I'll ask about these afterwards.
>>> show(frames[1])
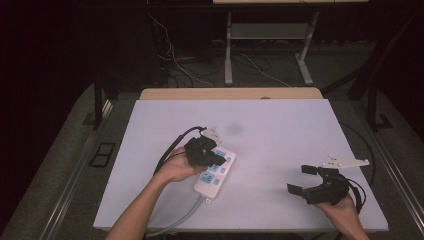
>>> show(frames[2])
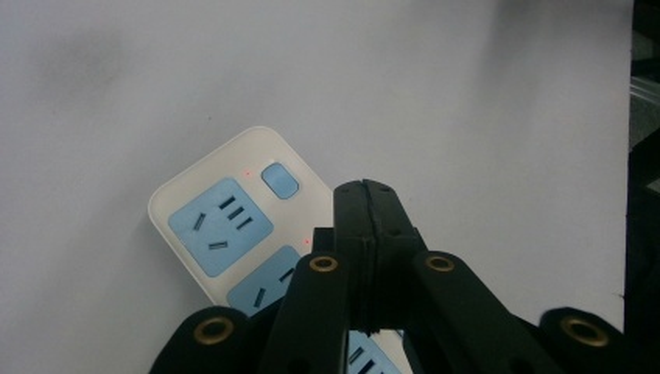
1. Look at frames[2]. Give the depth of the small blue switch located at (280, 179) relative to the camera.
16.0cm.
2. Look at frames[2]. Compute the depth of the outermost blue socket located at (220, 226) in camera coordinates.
14.8cm.
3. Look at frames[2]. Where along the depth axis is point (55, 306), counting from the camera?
15.6cm.
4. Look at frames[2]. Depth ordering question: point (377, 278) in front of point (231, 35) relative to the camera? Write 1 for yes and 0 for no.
1
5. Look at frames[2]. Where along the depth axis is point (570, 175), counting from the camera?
21.4cm.
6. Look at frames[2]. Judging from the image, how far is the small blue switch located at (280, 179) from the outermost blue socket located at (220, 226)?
3.4cm.
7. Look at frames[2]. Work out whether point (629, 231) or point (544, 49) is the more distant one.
Point (629, 231).
